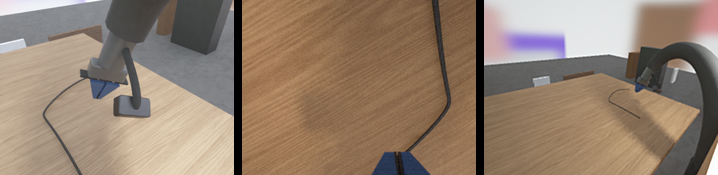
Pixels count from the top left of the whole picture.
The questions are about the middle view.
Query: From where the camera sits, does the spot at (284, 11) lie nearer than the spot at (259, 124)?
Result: yes
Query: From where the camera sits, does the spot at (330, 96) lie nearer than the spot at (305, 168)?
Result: yes
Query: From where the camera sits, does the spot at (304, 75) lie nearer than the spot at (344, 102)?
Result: yes
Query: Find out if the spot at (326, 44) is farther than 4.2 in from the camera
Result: yes
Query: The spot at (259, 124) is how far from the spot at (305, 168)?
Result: around 4.2 in
